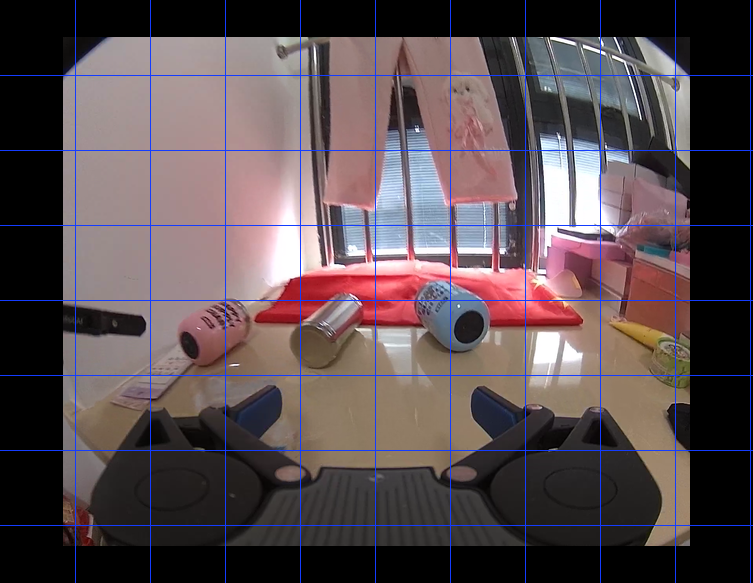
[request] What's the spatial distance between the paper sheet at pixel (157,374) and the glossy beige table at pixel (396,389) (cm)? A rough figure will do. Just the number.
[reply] 38
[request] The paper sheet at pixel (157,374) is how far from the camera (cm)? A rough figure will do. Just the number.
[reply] 37
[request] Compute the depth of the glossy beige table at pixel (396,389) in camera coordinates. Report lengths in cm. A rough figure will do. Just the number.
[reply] 32
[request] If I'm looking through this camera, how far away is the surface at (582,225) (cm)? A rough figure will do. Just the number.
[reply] 71
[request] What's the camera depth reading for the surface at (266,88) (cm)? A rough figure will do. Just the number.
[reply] 65
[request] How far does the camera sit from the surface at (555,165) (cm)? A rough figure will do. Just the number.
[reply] 72
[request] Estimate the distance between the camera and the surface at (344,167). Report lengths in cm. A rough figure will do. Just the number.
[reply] 73
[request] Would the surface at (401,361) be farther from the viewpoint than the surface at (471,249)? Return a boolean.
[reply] False
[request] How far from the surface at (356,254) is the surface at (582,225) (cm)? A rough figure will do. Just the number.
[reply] 76
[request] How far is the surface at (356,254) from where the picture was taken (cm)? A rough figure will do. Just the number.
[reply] 97
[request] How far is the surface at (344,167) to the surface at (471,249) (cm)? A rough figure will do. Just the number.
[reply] 46
